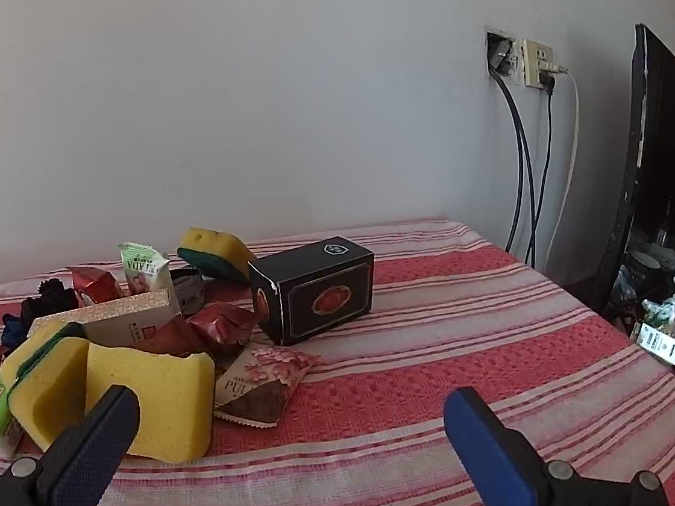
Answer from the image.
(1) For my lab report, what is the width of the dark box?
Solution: Approx. 7 centimetres
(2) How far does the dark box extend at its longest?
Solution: Approx. 10 centimetres
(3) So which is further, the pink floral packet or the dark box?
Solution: The dark box
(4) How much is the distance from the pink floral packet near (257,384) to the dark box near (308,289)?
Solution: Approx. 8 centimetres
